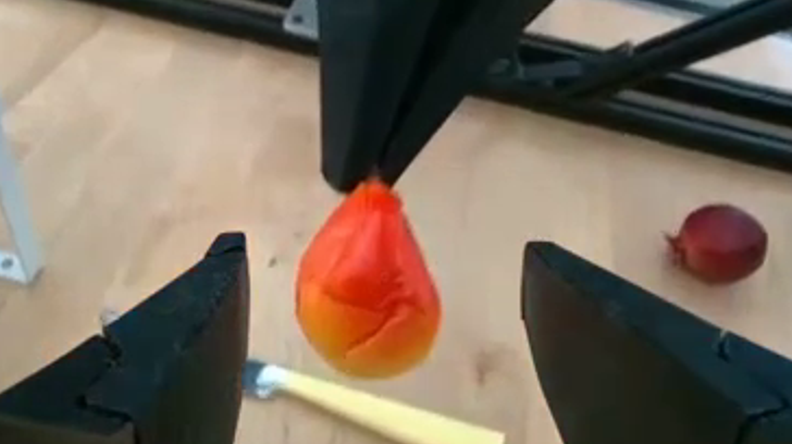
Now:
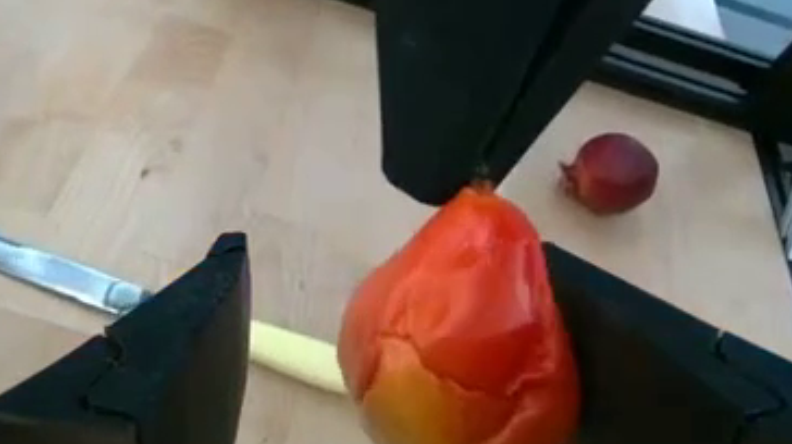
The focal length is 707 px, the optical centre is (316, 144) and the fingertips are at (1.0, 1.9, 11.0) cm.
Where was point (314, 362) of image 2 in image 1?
[454, 443]
